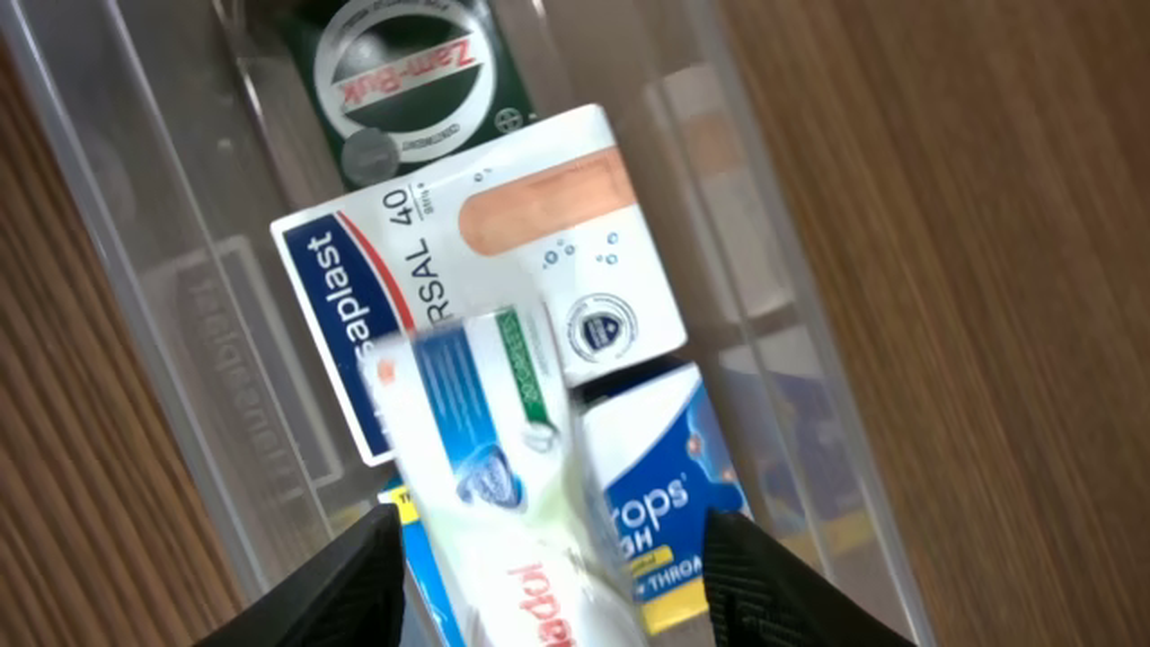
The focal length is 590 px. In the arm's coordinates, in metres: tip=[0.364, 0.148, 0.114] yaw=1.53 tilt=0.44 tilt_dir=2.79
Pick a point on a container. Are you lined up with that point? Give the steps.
Container: pixel (169, 90)
Where the gripper would land: (536, 446)
Error right in the image ≈ -0.125 m
Error up in the image ≈ 0.114 m
Image right, in the arm's axes = (cos(yaw), sin(yaw)) = (cos(1.53), sin(1.53)) = (0.041, 0.999)
Image up, in the arm's axes = (-sin(yaw), cos(yaw)) = (-0.999, 0.041)
Move = error right × image right + error up × image up = -0.125 × (0.041, 0.999) + 0.114 × (-0.999, 0.041) = (-0.119, -0.120) m
Target = tip + move = (0.364, 0.148) + (-0.119, -0.120) = (0.245, 0.028) m
Distance to move = √((-0.119)² + (-0.120)²) = 0.169 m
Lined up (within 0.02 m)? 0.169 ≥ 0.02, so no
